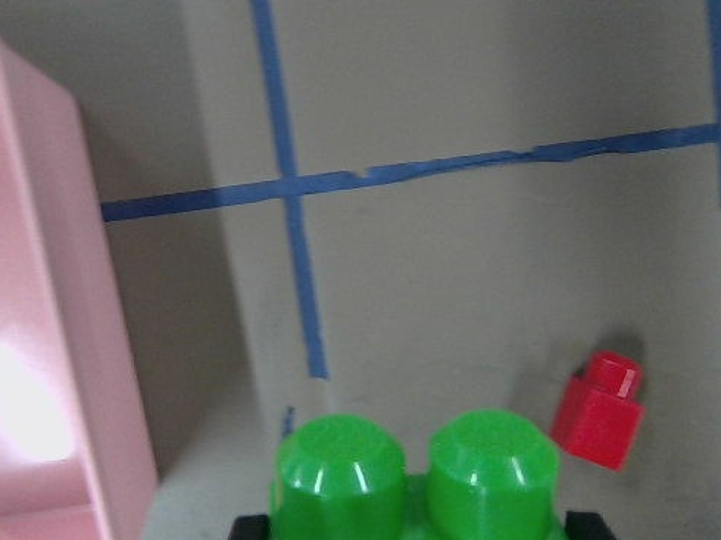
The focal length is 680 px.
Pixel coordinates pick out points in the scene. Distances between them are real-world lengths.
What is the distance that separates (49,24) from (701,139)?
1.121 feet

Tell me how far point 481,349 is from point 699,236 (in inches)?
5.23

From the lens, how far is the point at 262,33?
1.159ft

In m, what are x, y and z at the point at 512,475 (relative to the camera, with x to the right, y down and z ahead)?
(0.030, 0.041, 0.133)

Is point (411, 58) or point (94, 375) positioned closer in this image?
point (94, 375)

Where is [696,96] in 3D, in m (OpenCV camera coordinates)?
(0.177, -0.091, 0.363)

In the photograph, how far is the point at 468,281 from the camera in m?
0.37

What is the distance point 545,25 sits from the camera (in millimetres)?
358

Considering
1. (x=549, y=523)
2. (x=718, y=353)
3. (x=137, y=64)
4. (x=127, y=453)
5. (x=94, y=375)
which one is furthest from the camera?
(x=718, y=353)

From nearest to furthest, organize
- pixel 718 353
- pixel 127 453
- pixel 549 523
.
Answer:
pixel 549 523
pixel 127 453
pixel 718 353

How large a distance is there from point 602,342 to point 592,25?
0.548 feet

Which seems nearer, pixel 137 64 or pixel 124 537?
pixel 124 537

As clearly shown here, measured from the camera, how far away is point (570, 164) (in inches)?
14.36

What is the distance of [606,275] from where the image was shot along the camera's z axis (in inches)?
14.61

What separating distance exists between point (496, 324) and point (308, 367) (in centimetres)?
10.5

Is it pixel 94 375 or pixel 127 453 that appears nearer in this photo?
pixel 94 375

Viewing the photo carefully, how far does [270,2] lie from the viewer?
352 mm

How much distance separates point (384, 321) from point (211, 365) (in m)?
0.10

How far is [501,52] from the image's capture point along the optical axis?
1.175 ft

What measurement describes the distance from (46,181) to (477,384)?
236mm

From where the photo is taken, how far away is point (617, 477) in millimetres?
382

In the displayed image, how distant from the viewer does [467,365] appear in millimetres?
373

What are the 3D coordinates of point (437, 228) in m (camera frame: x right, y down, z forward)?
(0.041, -0.022, 0.366)
